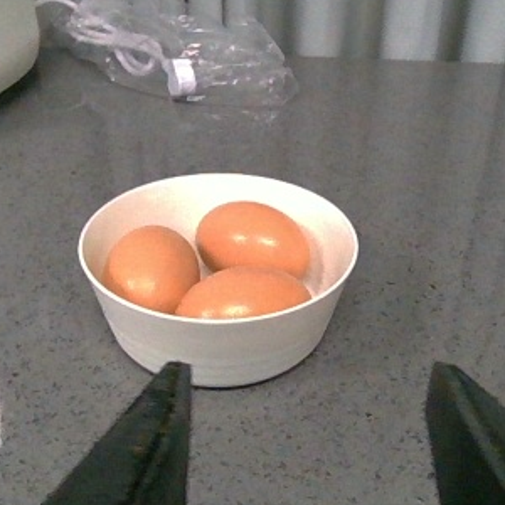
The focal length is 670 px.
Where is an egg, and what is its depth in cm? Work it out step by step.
Pixel: (239, 233)
Edges: (196, 233), (306, 242)
Size in the image = sqrt((306 - 196)**2 + (242 - 233)**2) = 110 px
True size ~ 5.3 cm
Distance from the camera = focal length * true size / size in the image = 670 * 5.3 / 110 = 32.3 cm
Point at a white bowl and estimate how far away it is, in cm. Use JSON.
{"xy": [226, 350], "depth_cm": 24.9}
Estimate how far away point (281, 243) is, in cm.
30.4
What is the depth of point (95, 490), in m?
0.071
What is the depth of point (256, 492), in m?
0.230
